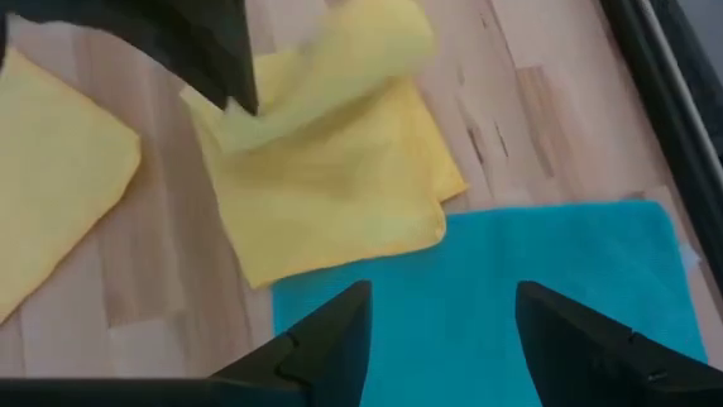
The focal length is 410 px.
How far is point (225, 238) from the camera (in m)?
0.261
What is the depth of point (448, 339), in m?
0.263
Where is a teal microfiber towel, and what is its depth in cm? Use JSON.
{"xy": [450, 398], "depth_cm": 25.4}
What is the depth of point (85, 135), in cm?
26.0
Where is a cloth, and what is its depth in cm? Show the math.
Location: (330, 196)
Edges: (211, 178), (426, 110)
Apparent size = √((426 - 211)² + (178 - 110)²) = 225 px
Actual size ≈ 15.4 cm
Depth = focal length · actual size / apparent size = 410 · 15.4 / 225 = 28.1 cm
